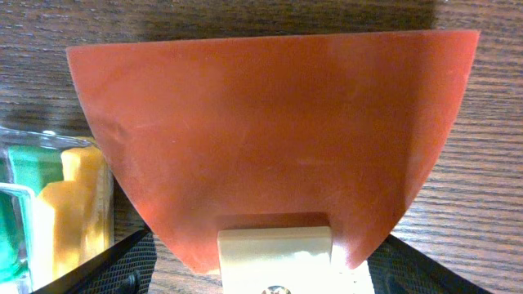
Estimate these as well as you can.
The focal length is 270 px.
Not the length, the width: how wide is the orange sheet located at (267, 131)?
That'd be about 52 mm.
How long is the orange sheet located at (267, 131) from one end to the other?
Around 91 mm long.
